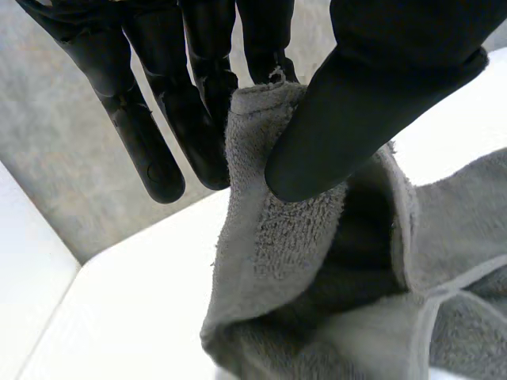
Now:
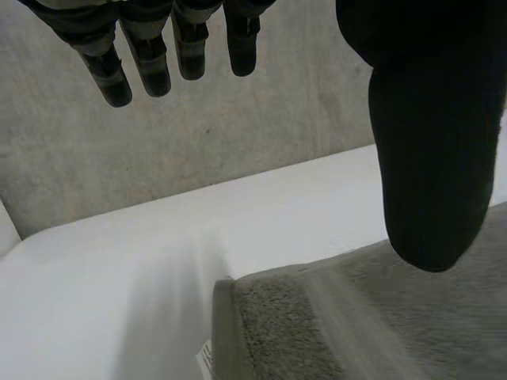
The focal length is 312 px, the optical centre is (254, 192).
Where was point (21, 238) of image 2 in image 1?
[81, 264]
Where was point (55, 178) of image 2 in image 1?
[93, 215]
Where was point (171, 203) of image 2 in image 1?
[181, 215]
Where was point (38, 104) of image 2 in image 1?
[71, 165]
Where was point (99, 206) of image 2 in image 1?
[129, 228]
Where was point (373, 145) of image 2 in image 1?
hidden
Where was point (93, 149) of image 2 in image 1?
[115, 188]
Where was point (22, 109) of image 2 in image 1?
[61, 171]
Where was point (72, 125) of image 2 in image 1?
[97, 174]
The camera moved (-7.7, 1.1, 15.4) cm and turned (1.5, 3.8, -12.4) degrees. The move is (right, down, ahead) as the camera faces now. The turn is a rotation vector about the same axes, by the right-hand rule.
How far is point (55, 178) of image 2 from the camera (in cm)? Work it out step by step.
Match in image 1: (93, 215)
Lens distortion: small
With the camera's turn undone = (93, 215) rotated by (-1.5, -3.8, 12.4) degrees = (64, 185)
Shift in x = 64 - 55 = 9 px, too small to triangulate
Estimated depth ≈ 52.5 cm
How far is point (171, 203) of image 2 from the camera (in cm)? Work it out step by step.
Match in image 1: (181, 215)
Lens distortion: small
With the camera's turn undone = (181, 215) rotated by (-1.5, -3.8, 12.4) degrees = (155, 205)
Shift in x = 155 - 171 = -16 px
Pixels from centre = 155 - 254 = -99 px
Depth = (focal length · move right - pixels from centre · move ahead) / shift = (312 · (-7.7) - (-99) · 15.4) / (-16) = (-2402.4 - (-1524.6)) / (-16) = -877.8 / (-16) = 54.9 cm
